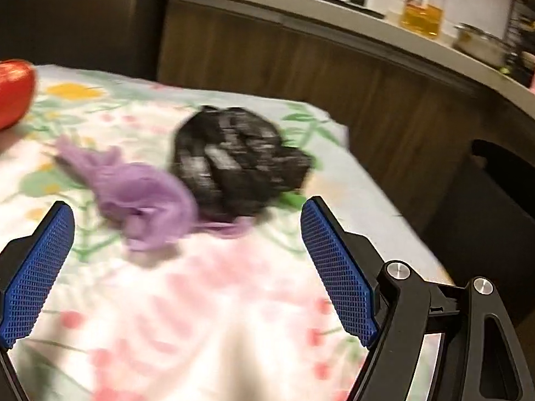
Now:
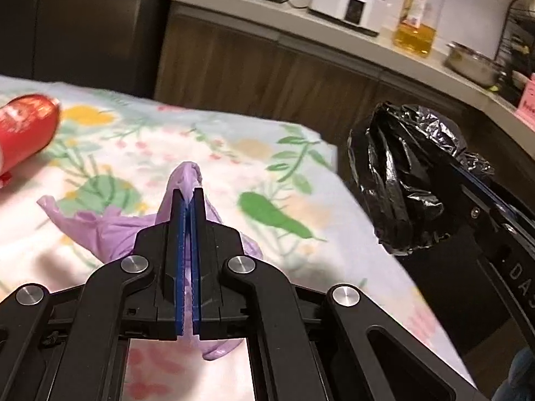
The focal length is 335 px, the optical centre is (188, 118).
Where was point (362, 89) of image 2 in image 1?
[370, 70]
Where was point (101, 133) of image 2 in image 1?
[86, 107]
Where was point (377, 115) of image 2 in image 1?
moved
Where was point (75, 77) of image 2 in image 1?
[71, 63]
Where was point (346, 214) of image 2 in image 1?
[361, 191]
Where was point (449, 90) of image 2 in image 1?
[460, 68]
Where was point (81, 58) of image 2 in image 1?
[79, 49]
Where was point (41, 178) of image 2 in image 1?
[16, 151]
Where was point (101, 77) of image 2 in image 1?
[100, 67]
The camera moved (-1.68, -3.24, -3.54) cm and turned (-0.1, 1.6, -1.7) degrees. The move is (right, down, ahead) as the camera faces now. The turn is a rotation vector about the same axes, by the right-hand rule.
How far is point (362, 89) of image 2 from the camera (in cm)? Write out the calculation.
Match in image 1: (370, 70)
Lens distortion: too large to triangulate
Depth: about 79.8 cm
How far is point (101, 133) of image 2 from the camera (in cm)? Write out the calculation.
Match in image 1: (86, 107)
Lens distortion: small
Without the rotation = (86, 107) rotated by (0.1, -1.6, 1.7) degrees = (76, 103)
Disparity in y = 103 - 133 = -30 px
Pixels from centre = 103 - 118 = -15 px
Depth = (focal length * move down - pixels from centre * move ahead) / disparity = (335 * (-3.24) - (-15) * (-3.54)) / (-30) = (-1085.4 - 53.1) / (-30) = -1138.5 / (-30) = 38.0 cm
